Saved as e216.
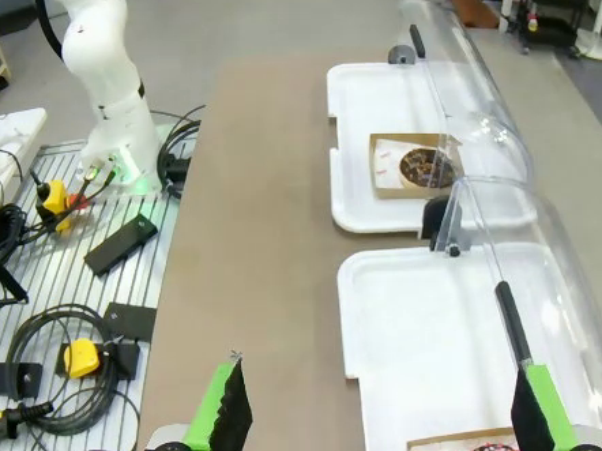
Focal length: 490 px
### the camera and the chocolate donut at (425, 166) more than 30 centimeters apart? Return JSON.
{"answer": true}

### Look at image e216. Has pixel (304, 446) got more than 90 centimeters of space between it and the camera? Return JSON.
{"answer": false}

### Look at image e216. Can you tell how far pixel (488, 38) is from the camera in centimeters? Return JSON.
{"answer_cm": 281.4}

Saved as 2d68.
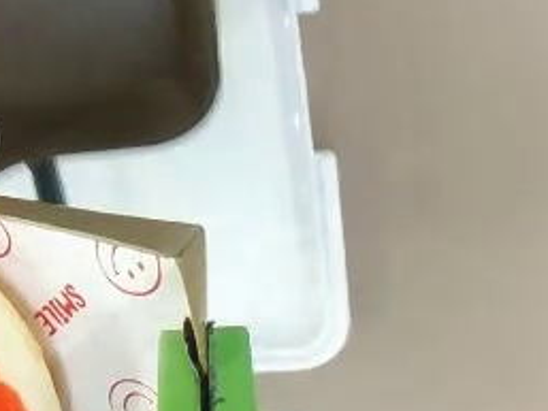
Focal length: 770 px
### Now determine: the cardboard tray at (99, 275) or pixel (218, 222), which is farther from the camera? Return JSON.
{"answer": "pixel (218, 222)"}

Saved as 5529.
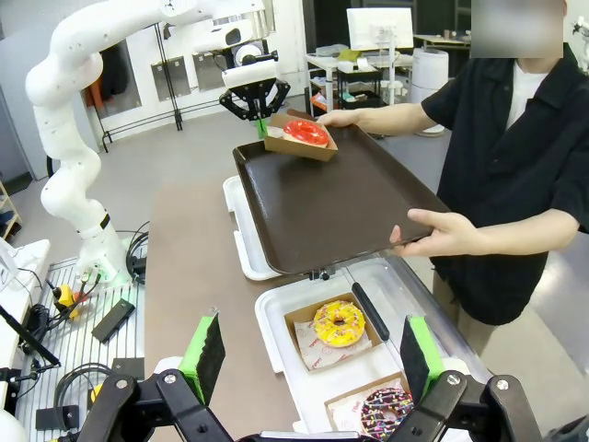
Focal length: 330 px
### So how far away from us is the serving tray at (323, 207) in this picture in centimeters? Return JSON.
{"answer_cm": 57.2}

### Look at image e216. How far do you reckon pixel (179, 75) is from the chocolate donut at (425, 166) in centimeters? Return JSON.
{"answer_cm": 233.8}

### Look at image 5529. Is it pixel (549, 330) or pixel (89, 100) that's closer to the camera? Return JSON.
{"answer": "pixel (549, 330)"}

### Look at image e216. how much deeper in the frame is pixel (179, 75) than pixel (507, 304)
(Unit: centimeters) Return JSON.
{"answer_cm": 236.5}

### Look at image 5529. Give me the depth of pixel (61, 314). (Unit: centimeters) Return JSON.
{"answer_cm": 80.5}

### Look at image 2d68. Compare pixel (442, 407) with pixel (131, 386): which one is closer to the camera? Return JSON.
{"answer": "pixel (131, 386)"}

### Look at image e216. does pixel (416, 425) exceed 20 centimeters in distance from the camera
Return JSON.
{"answer": true}

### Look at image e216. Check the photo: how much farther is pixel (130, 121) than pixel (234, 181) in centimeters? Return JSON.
{"answer_cm": 14.7}

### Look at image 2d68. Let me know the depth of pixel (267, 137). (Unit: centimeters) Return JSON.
{"answer_cm": 54.6}

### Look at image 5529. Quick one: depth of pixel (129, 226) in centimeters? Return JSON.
{"answer_cm": 243.2}

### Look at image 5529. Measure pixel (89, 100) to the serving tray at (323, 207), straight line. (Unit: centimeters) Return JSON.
{"answer_cm": 433.3}

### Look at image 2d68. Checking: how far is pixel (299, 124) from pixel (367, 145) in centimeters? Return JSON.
{"answer_cm": 5.5}

